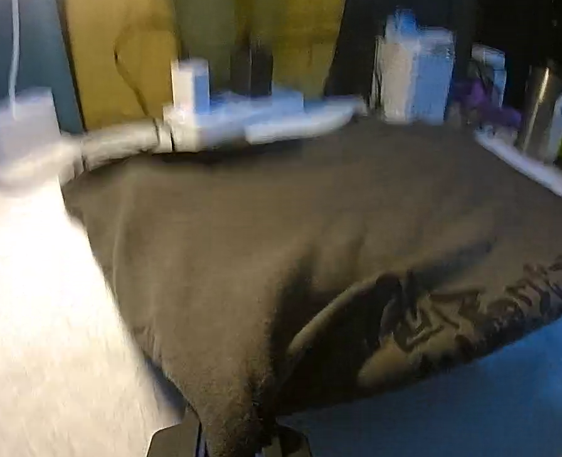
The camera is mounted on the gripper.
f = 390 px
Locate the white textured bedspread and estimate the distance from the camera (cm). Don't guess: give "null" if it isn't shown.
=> (13, 324), 19.2 cm
